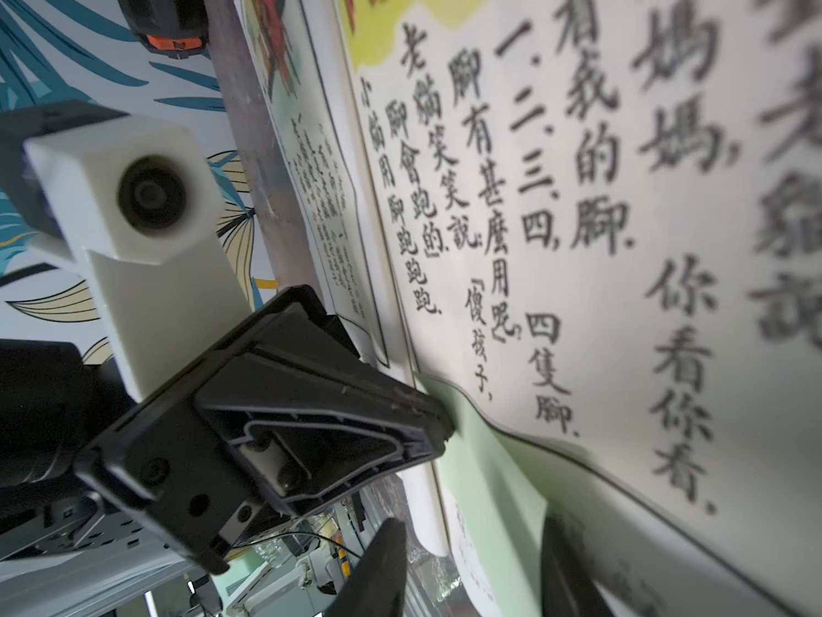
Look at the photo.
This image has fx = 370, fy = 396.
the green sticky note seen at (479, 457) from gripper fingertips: 2 centimetres.
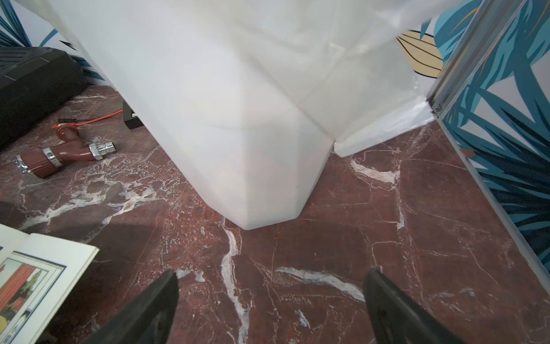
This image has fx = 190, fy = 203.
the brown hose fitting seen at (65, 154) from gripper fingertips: 37 centimetres.
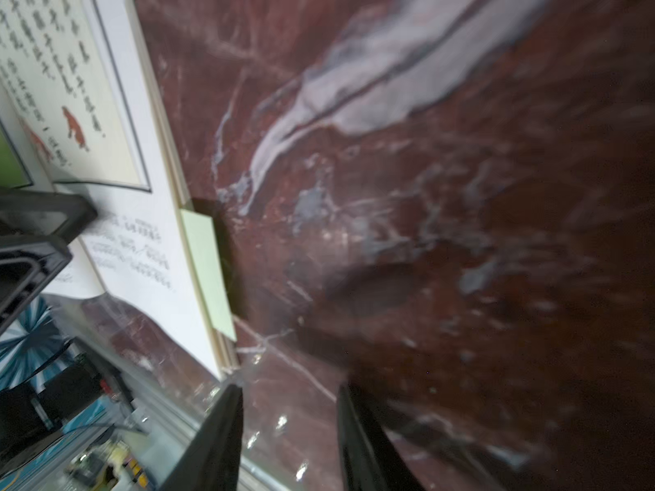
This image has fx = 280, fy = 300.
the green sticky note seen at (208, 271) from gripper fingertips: 6 centimetres.
